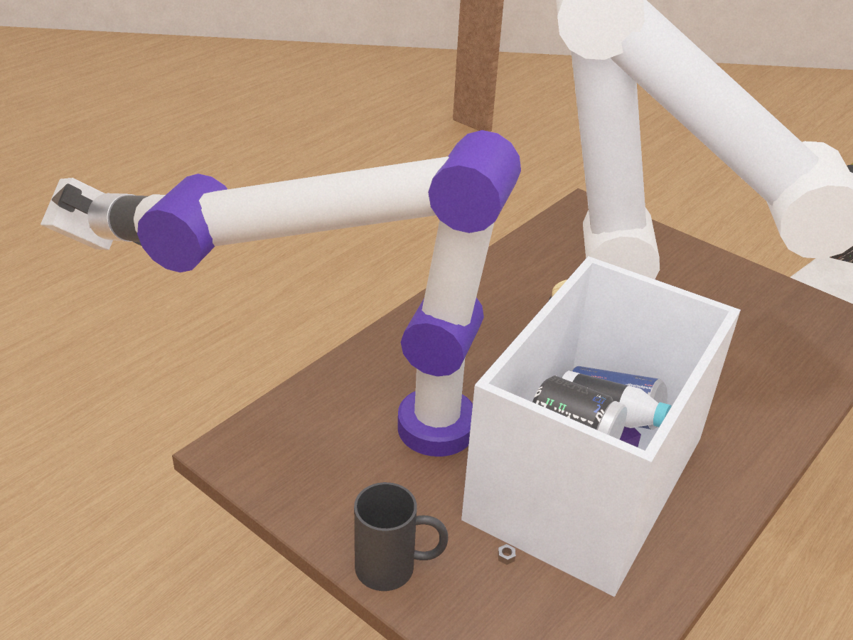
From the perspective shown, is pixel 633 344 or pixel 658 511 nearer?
pixel 658 511

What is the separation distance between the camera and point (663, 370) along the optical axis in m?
1.22

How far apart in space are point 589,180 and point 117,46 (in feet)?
10.96

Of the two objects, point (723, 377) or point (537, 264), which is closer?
point (723, 377)

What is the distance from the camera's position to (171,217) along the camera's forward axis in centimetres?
100.1

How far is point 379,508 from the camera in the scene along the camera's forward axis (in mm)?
1057

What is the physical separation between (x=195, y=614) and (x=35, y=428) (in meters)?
0.69

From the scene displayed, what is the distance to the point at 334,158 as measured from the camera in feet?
11.01

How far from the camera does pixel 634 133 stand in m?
1.26

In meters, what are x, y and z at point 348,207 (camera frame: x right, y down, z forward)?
(-0.084, -0.121, 1.000)

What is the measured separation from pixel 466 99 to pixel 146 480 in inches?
79.74

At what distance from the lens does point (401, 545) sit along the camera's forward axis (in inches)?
39.60

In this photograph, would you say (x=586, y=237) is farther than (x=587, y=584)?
Yes

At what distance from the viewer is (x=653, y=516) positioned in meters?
1.11

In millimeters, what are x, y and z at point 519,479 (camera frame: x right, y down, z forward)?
(104, 178, 1035)

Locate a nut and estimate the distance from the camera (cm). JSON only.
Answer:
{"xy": [506, 550], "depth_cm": 109.2}

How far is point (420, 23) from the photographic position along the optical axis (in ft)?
13.59

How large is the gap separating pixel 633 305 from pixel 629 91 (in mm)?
282
